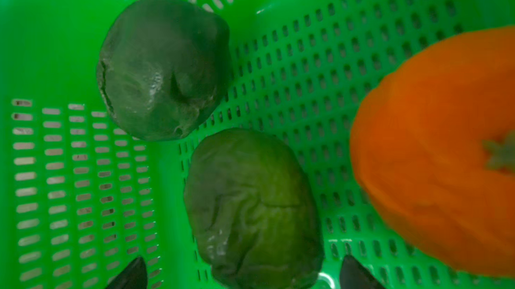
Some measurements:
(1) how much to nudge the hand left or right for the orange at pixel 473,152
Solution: right 2.3 inches
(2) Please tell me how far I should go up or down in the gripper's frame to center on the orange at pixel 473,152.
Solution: up 2.2 inches
